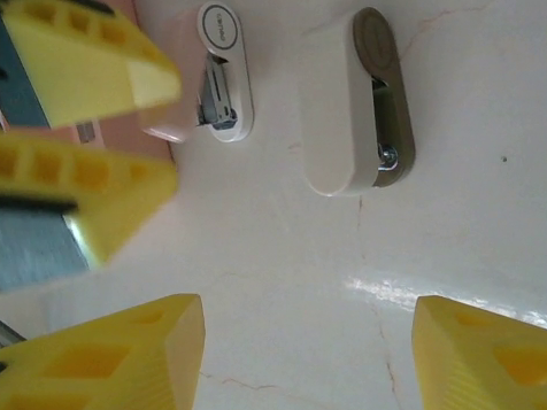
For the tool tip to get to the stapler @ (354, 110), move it 15 mm right, 18 mm up and 70 mm forward.
